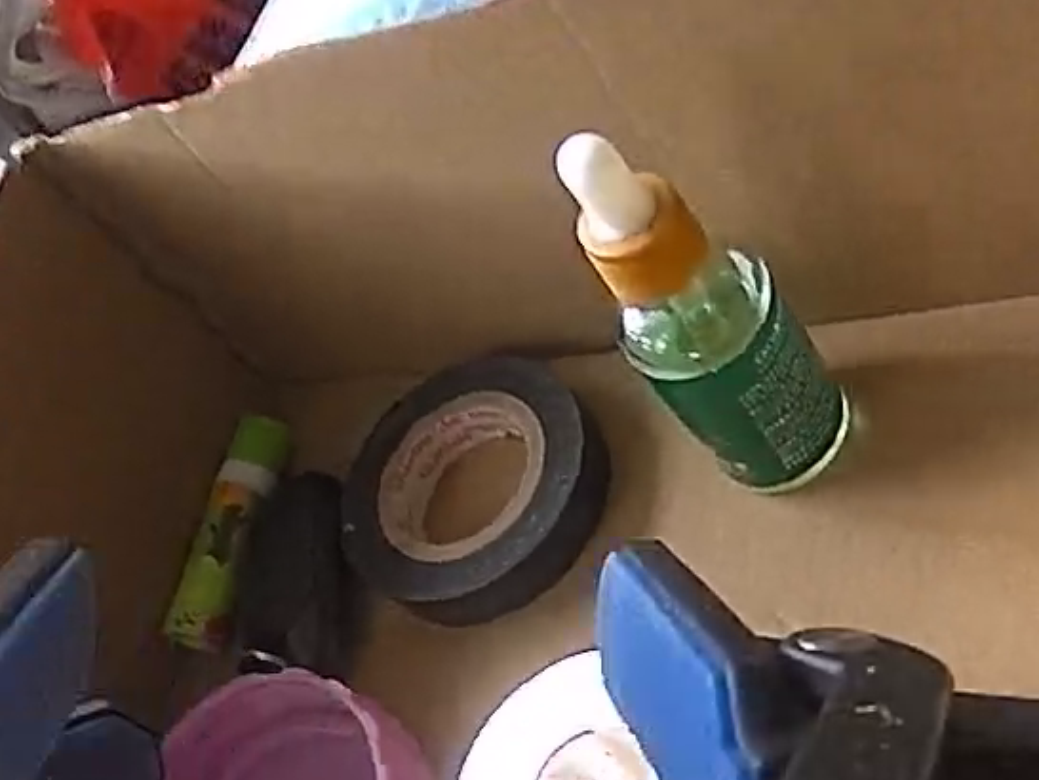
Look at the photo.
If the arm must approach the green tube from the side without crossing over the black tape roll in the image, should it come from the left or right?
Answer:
left
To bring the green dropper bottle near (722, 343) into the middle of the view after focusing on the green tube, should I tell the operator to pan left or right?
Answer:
right
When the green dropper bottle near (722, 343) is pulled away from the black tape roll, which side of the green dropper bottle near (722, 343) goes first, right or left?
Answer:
right
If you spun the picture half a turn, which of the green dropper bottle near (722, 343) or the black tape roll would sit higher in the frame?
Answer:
the black tape roll
